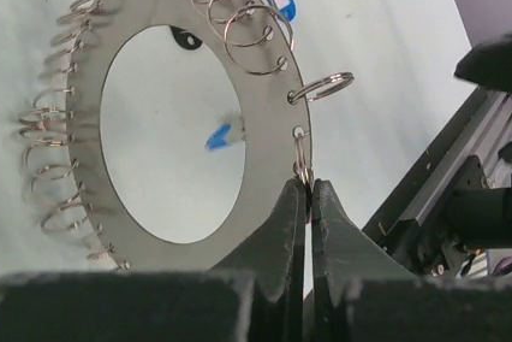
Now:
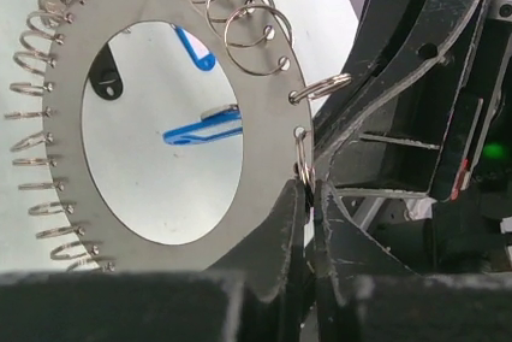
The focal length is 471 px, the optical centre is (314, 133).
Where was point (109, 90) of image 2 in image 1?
[191, 40]
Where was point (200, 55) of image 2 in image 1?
[280, 6]
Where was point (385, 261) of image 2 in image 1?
on the gripper
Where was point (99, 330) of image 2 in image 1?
on the gripper
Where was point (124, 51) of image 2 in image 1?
out of view
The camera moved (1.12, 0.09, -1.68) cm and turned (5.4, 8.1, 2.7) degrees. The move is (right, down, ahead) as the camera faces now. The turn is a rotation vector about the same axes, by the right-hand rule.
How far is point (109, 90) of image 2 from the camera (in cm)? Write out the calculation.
In image 1: (191, 40)
Lens distortion: small
Corrected for the turn = (191, 40) rotated by (-5.4, -8.1, -2.7) degrees = (115, 90)
Parallax in x = 115 - 109 = 6 px, too small to triangulate
Depth by eye ≈ 30.3 cm
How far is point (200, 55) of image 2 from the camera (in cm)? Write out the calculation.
In image 1: (280, 6)
Lens distortion: small
Corrected for the turn = (280, 6) rotated by (-5.4, -8.1, -2.7) degrees = (208, 54)
Parallax in x = 208 - 200 = 8 px, too small to triangulate
Depth by eye ≈ 38.3 cm
